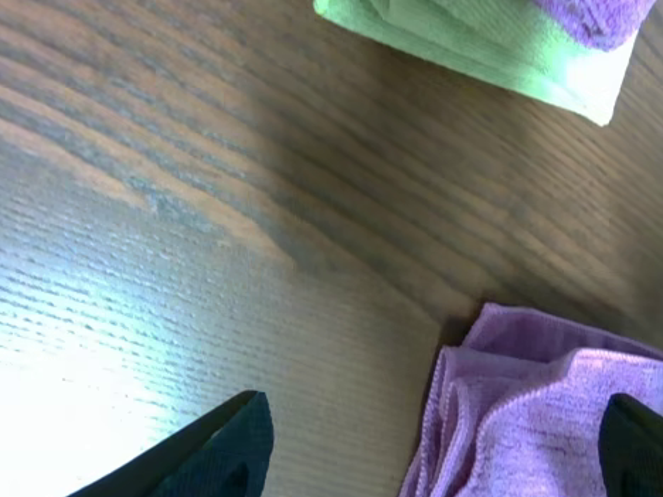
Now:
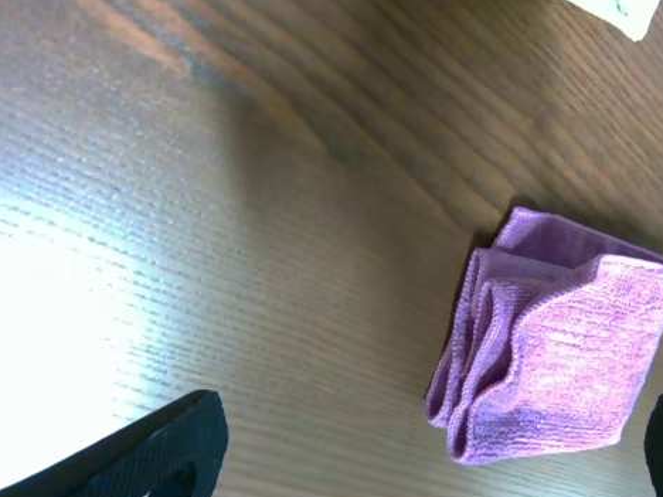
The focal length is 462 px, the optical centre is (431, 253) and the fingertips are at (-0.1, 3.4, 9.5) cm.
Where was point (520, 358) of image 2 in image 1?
[484, 459]
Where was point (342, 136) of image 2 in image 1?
[311, 250]
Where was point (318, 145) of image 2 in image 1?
[288, 261]
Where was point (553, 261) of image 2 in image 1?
[527, 356]
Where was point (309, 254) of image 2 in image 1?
[285, 369]
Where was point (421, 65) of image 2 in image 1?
[386, 173]
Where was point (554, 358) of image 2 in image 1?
[536, 464]
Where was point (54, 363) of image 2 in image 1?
out of view
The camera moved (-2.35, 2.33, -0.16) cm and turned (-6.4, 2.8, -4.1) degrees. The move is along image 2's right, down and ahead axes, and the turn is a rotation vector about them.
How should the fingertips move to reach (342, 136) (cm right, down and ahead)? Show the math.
Match in image 1: (311, 250)
Lens distortion: small
With the camera's turn undone = (311, 250) rotated by (6.4, -2.8, 4.1) degrees = (288, 188)
Parallax in x = 288 - 342 = -54 px
Pixels from centre = 288 - 431 = -143 px
Depth = (focal length * move right - pixels from centre * move ahead) / parallax = (462 * (-2.35) - (-143) * (-0.16)) / (-54) = (-1085.7 - 22.88) / (-54) = -1108.58 / (-54) = 20.5 cm
Right of the camera = (x - centre x) * depth / focal length = (342 - 431) * 20.5 / 462 = -3.9 cm
Down from the camera = (y - centre y) * depth / focal length = (136 - 253) * 20.5 / 462 = -5.2 cm
From the fingertips = (right, down, depth) - fingertips = (-3.9, -5.2, 20.5) - (-0.1, 3.4, 9.5) = (-3.8, -8.6, 11.0) cm
Between the fingers? no
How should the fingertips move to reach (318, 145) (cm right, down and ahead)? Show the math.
Match in image 1: (288, 261)
Lens distortion: small
With the camera's turn undone = (288, 261) rotated by (6.4, -2.8, 4.1) degrees = (264, 198)
Parallax in x = 264 - 318 = -54 px
Pixels from centre = 264 - 431 = -167 px
Depth = (focal length * move right - pixels from centre * move ahead) / parallax = (462 * (-2.35) - (-167) * (-0.16)) / (-54) = (-1085.7 - 26.72) / (-54) = -1112.42 / (-54) = 20.6 cm
Right of the camera = (x - centre x) * depth / focal length = (318 - 431) * 20.6 / 462 = -5.0 cm
Down from the camera = (y - centre y) * depth / focal length = (145 - 253) * 20.6 / 462 = -4.8 cm
From the fingertips = (right, down, depth) - fingertips = (-5.0, -4.8, 20.6) - (-0.1, 3.4, 9.5) = (-4.9, -8.2, 11.1) cm
Between the fingers? no
